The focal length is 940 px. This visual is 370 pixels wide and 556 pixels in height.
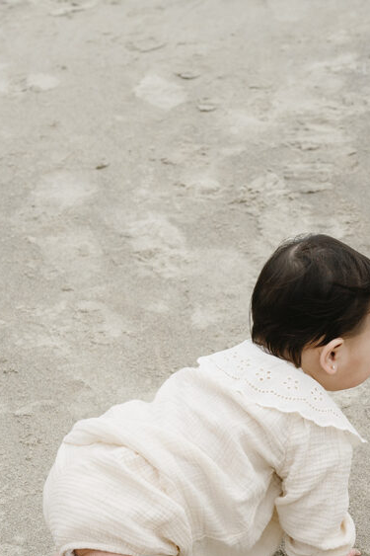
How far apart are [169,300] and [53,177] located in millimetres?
810

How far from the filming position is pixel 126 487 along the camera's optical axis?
1.56 m

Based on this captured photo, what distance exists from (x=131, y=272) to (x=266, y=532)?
1112 mm

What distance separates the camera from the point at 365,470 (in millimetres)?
1969

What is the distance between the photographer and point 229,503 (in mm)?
1586

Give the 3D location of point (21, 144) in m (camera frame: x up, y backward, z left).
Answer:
(0.46, -3.34, 0.57)

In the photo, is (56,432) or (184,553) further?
(56,432)

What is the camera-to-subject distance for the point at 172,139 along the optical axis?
3.30m

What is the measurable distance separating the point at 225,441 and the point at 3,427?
71 centimetres

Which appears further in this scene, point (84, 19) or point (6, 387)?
point (84, 19)

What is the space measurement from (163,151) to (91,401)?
1.28 metres

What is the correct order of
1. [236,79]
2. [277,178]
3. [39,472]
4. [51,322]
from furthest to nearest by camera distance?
[236,79], [277,178], [51,322], [39,472]

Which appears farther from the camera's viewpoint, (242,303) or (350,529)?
(242,303)

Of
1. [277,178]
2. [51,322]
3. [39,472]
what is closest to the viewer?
[39,472]

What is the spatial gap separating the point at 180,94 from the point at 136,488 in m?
2.26

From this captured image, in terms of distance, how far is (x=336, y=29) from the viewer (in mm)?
3880

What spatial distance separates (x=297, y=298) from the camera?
64.3 inches

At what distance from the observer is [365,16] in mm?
3932

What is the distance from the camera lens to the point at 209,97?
352 centimetres

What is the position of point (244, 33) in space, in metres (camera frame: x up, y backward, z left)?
(1.02, -3.97, -0.25)

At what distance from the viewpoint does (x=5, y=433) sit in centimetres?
211

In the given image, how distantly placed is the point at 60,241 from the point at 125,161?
494 millimetres

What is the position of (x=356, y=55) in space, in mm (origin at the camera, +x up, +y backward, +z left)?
(853, -3636, -662)
